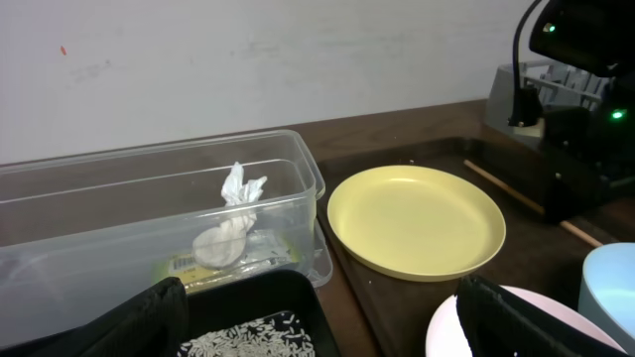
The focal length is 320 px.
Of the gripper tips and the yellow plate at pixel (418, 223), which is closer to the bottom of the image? The gripper tips.
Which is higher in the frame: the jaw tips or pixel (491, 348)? The jaw tips.
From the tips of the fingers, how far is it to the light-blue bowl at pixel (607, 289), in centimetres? Approx. 29.5 cm.
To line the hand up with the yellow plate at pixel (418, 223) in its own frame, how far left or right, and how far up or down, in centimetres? 10.9 cm right / 13.0 cm down.
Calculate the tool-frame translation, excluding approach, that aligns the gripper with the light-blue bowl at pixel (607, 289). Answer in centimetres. 23.7 cm right / 12.4 cm down.
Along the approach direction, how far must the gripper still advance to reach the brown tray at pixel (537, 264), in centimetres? Approx. 16.9 cm.
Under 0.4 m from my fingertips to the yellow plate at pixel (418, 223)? Yep.
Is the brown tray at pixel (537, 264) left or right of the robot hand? Right.
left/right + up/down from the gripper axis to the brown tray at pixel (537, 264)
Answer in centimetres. 20.8 cm right / 13.6 cm down.
